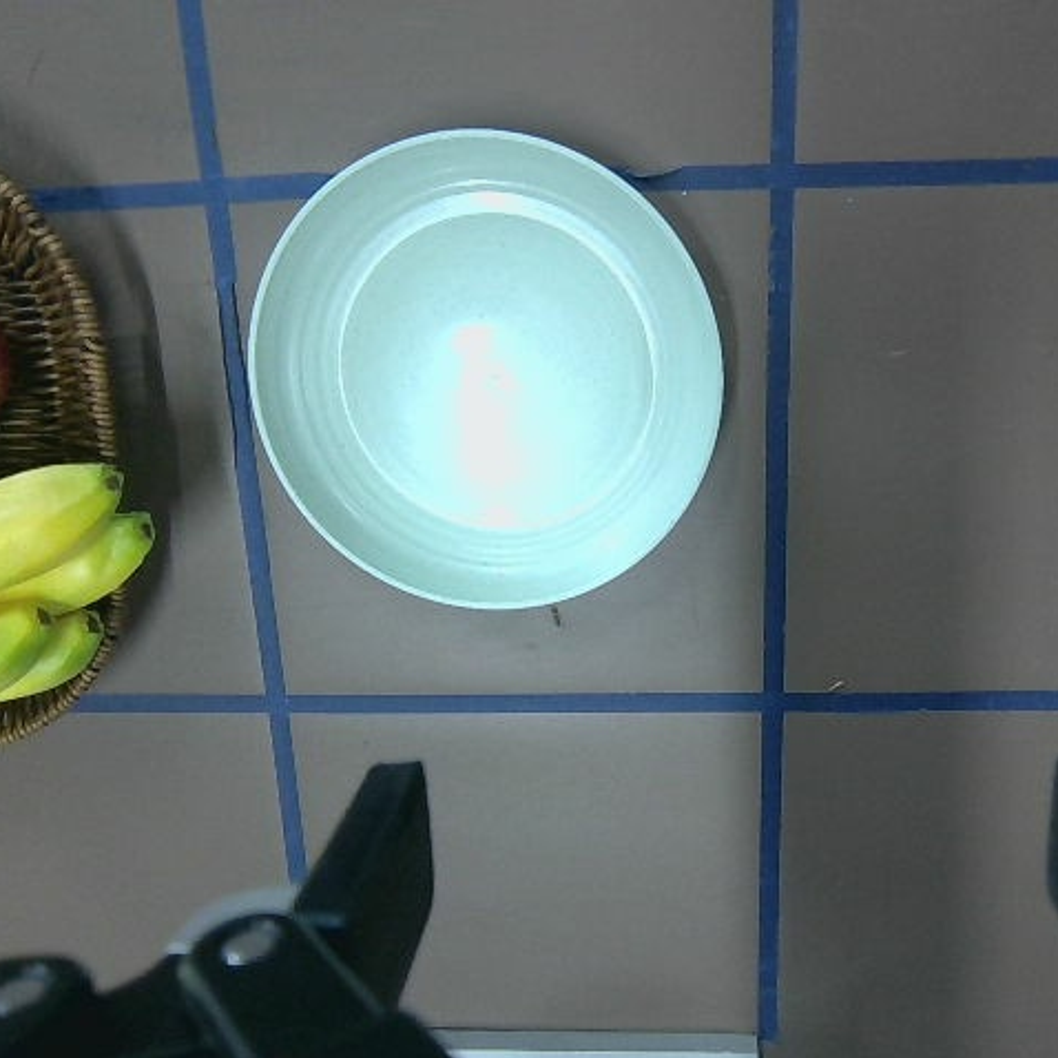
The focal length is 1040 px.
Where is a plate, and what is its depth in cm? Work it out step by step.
Pixel: (485, 381)
Edge pixels: (485, 131), (485, 607)
Span in pixels = 607 - 131 = 476 px
Actual span ≈ 19.6 cm
Distance = focal length × actual span / span in pixels = 1040 × 19.6 / 476 = 42.8 cm
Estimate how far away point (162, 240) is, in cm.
44.0
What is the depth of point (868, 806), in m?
0.504
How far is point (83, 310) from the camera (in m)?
0.412
